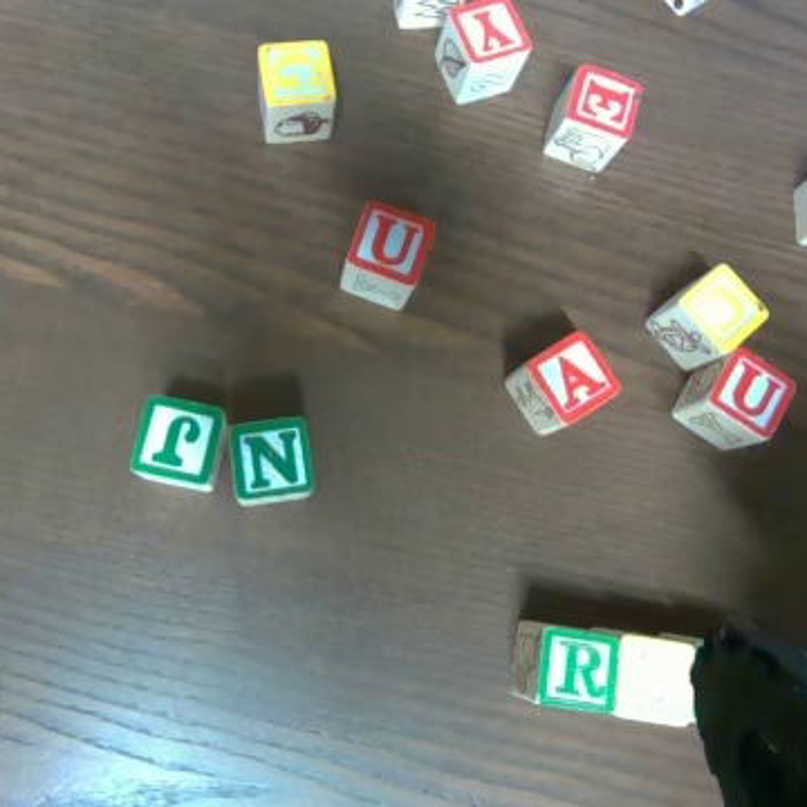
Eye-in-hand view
Query: If this picture were rotated 180 degrees, would the green-faced cube located at (180, 429) end up to the left or right of the green-edged cube located at (563, 660)?
Result: right
Query: If I poke the right side of the green-faced cube located at (180, 429), as seen in the image, does it move closer to the yellow-topped cube located at (713, 314)?
Result: no
Query: Which direction, right or left, do you sweep the green-edged cube located at (563, 660) to get it farther from the gripper, as the camera sees it?
Result: right
Query: With a gradient filter shading the upper part of the frame, which of the green-edged cube located at (563, 660) or the yellow-topped cube located at (713, 314) receives heavier shading?
Result: the yellow-topped cube
